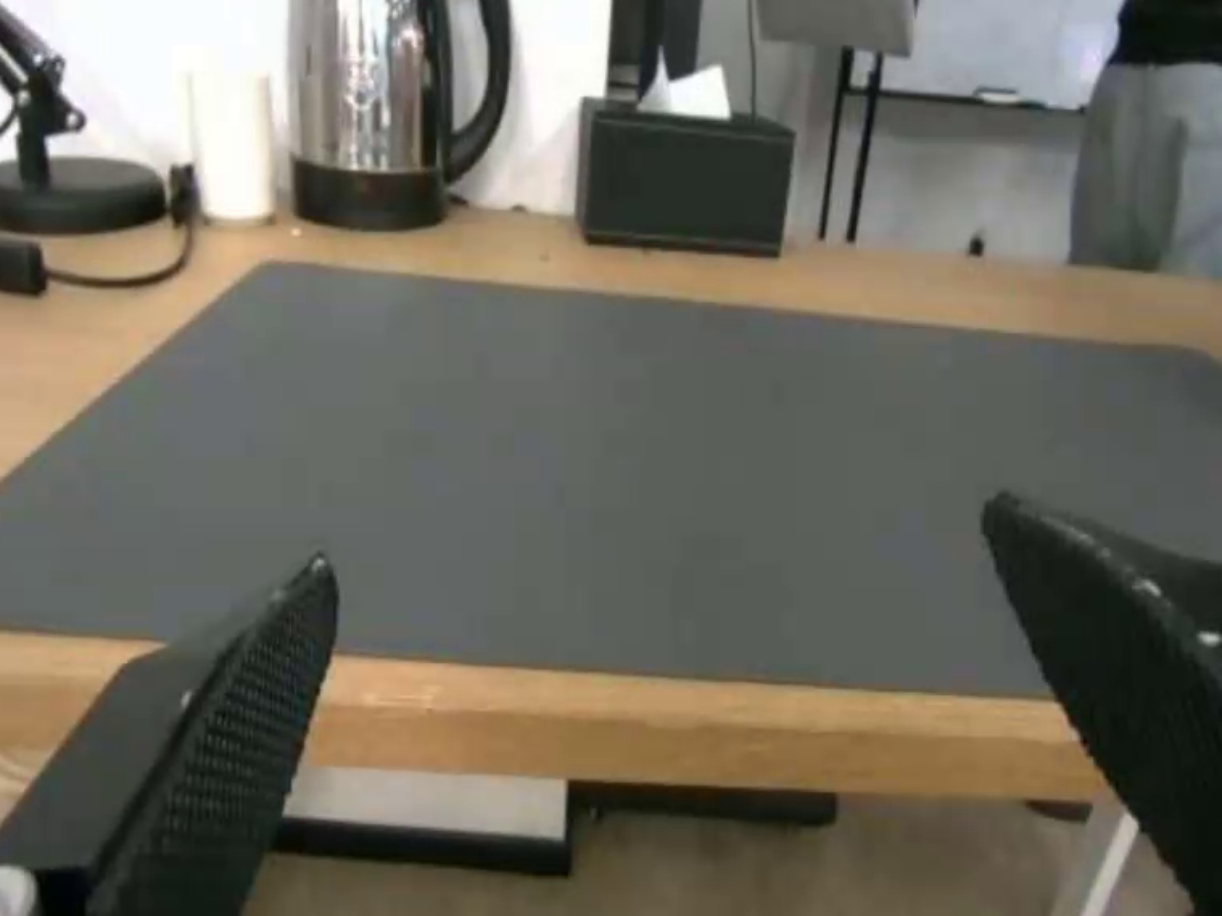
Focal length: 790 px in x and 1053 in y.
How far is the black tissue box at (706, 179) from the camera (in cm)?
78.3
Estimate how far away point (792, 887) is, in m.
1.24
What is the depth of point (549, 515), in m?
0.35
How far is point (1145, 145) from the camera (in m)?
1.07
